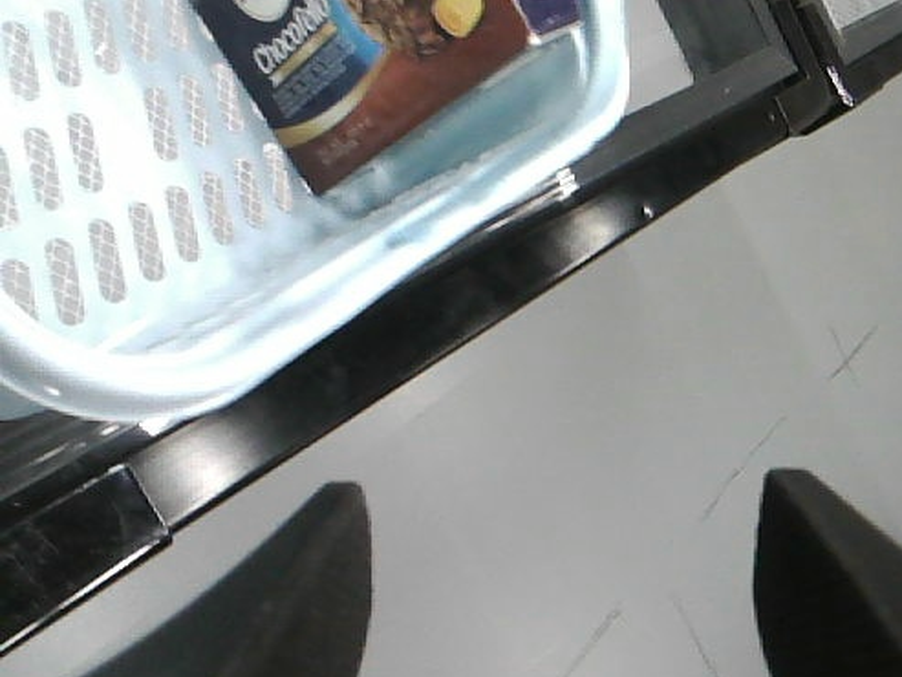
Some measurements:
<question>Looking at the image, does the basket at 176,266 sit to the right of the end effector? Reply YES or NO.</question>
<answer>NO.</answer>
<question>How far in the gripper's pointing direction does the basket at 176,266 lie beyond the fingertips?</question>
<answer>26.0 cm more.</answer>
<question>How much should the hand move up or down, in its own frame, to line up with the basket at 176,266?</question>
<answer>It's 5.1 cm down.</answer>
